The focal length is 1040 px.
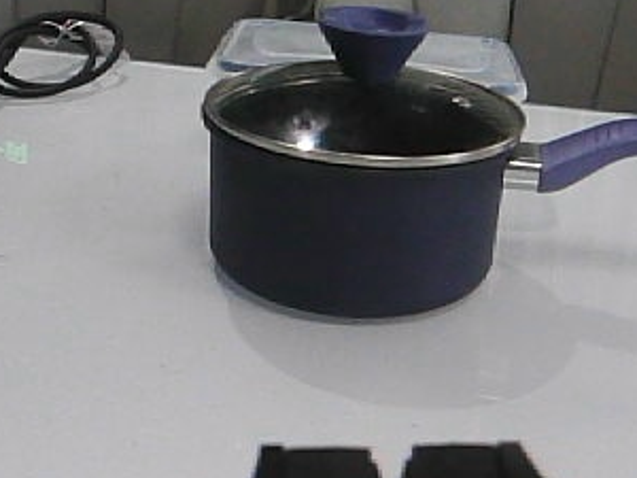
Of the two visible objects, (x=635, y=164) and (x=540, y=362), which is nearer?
(x=540, y=362)

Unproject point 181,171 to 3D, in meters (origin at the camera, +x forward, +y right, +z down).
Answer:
(0.710, -0.092, -0.046)

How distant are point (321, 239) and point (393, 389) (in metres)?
0.083

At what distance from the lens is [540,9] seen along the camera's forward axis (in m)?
1.314

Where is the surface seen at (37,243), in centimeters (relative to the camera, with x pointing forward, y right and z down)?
(59.7, -15.8, 0.2)

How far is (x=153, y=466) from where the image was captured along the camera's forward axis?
420 millimetres

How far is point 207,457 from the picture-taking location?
42.6 centimetres

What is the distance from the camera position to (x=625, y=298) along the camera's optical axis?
1.906 feet

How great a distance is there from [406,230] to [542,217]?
19.9cm

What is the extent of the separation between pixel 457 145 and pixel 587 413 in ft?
0.483

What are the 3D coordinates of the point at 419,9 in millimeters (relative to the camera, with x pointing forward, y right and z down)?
(1308, 127, -288)

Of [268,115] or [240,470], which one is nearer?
[240,470]

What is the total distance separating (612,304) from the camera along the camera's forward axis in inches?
22.52

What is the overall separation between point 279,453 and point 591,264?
52.9 centimetres

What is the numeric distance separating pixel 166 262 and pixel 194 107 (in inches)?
10.93

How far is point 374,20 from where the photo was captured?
0.544 metres

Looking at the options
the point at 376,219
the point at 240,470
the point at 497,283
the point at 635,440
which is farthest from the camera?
the point at 497,283

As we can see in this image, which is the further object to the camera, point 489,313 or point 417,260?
point 489,313

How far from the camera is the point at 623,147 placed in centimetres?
54.1

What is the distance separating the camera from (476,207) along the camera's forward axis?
527 mm

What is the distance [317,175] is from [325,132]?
0.064 m

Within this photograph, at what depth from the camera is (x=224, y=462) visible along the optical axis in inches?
16.69

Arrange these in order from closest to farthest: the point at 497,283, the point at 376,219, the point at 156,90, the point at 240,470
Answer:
1. the point at 240,470
2. the point at 376,219
3. the point at 497,283
4. the point at 156,90
